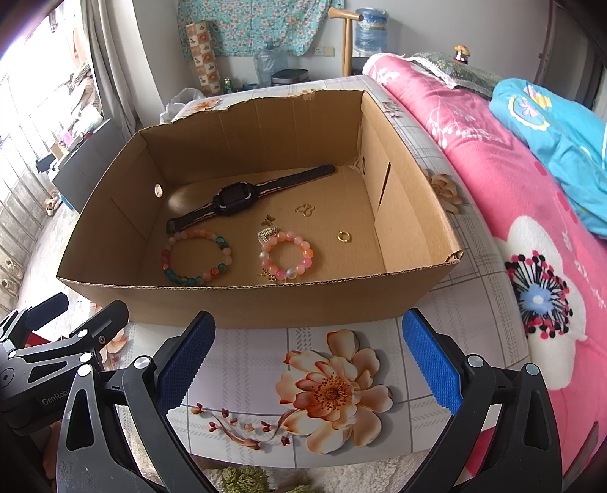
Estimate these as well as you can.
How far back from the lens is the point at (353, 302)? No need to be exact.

131 mm

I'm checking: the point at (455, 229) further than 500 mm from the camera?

no

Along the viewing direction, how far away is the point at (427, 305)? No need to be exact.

193 mm

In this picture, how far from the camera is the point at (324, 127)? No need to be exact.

251 mm

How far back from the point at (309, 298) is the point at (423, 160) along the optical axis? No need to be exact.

171 mm

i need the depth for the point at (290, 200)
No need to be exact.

271 mm

